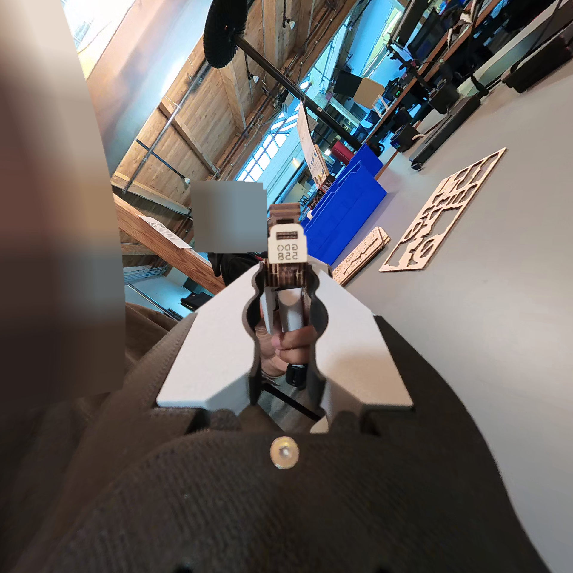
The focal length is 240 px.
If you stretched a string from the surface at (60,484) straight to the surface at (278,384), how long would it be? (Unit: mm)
The distance is about 1691 mm.
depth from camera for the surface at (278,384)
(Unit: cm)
174.8 cm from the camera.
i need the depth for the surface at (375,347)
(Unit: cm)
Roughly 7.9 cm.
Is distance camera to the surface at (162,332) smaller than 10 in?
no
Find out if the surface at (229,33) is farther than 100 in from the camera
no
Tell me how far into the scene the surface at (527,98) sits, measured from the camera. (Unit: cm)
Approximately 29.5 cm.
